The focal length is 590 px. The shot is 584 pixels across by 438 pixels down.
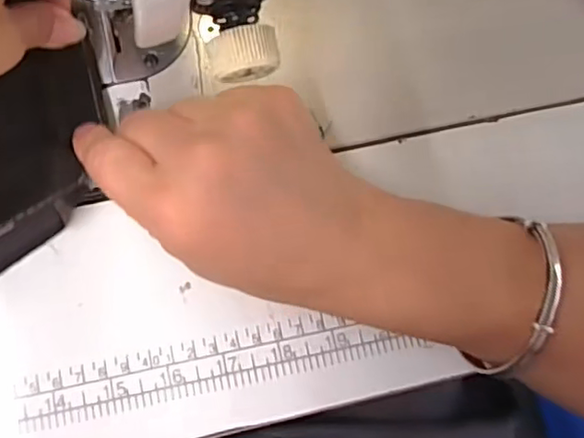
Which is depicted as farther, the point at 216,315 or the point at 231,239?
the point at 216,315

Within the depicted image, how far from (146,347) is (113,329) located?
0.056 feet

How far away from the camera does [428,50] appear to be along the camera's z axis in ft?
1.019

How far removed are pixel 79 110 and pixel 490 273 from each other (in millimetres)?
188

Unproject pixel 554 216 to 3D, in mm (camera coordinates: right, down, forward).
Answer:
(127, -5, 319)

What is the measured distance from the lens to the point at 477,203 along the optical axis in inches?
12.27

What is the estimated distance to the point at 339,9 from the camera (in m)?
0.299

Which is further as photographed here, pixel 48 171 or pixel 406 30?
pixel 406 30

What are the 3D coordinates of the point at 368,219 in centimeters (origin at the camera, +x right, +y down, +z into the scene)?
(2.9, -0.2, 25.0)

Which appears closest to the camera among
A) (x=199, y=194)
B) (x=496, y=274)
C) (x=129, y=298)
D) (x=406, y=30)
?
(x=199, y=194)

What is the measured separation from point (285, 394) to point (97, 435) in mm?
85

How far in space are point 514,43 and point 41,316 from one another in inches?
10.72

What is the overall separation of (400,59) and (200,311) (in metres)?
0.160

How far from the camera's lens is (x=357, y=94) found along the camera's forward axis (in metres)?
0.300

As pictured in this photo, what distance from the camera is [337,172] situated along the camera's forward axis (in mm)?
255

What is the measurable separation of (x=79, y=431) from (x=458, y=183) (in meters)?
0.211

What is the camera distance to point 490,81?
0.317m

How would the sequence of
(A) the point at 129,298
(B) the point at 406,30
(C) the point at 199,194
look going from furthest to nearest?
(B) the point at 406,30
(A) the point at 129,298
(C) the point at 199,194

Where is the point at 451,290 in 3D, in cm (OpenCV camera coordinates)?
(6.0, 2.5, 25.1)

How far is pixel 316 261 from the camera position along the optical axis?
23.7cm

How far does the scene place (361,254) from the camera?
0.243m

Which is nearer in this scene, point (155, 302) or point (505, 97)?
point (155, 302)

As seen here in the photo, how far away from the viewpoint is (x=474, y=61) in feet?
1.038
